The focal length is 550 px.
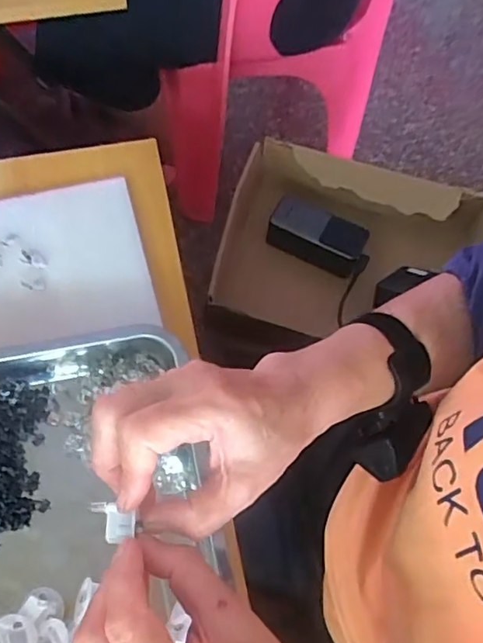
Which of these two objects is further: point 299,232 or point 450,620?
point 299,232

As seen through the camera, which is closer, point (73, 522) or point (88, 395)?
point (73, 522)

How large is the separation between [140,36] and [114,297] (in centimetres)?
59.7

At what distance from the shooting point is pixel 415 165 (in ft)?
4.473

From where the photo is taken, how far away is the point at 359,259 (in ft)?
2.701

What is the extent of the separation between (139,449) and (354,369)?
16.8 cm

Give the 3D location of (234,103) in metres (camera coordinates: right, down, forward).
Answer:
(-0.022, -0.499, 1.383)

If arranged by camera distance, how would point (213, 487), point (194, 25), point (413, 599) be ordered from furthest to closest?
point (194, 25)
point (413, 599)
point (213, 487)

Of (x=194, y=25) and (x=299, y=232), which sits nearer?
(x=299, y=232)

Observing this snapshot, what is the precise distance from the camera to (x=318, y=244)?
2.707ft

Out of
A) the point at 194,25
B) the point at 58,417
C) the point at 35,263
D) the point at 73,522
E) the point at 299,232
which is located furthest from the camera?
the point at 194,25

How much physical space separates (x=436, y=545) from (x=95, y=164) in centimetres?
51.5

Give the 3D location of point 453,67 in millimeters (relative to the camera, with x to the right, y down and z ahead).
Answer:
(518, -613, 1518)

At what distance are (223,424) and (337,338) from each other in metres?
0.150

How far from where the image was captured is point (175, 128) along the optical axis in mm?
1102

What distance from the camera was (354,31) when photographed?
1.042 meters

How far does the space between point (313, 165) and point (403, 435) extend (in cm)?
53.7

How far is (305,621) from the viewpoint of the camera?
1.768 feet

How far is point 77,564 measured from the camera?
16.37 inches

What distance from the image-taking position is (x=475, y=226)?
0.840 metres

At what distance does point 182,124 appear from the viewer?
1096 millimetres

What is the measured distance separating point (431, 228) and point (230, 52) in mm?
443

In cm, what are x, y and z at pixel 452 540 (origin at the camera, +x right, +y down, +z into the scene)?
(11.6, 12.3, 29.8)
